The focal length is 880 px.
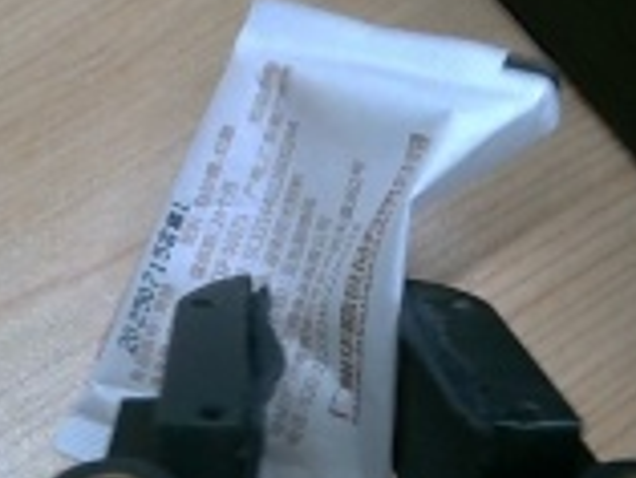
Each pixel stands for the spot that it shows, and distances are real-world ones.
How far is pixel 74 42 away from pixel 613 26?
0.08 meters

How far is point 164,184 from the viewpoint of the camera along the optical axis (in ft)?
0.42

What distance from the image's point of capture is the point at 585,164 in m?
0.14

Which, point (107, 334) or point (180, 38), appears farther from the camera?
point (180, 38)

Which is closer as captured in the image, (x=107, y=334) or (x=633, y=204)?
(x=107, y=334)

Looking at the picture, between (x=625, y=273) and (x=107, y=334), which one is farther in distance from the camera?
(x=625, y=273)

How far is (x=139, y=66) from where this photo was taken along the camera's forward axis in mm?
137

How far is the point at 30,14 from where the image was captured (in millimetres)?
138

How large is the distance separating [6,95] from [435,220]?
0.07 metres

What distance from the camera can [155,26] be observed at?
14.0cm

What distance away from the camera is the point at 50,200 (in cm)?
12.7

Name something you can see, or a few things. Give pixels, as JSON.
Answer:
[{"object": "white sachet", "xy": [305, 228]}]

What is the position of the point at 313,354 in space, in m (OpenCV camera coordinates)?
(-0.001, 0.013, 0.099)

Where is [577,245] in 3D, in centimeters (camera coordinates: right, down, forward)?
(3.9, 0.1, 13.6)

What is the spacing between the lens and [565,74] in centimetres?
14.6

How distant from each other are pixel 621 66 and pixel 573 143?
0.045 ft

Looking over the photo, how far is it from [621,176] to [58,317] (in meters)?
0.09

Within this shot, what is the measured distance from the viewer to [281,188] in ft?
0.36
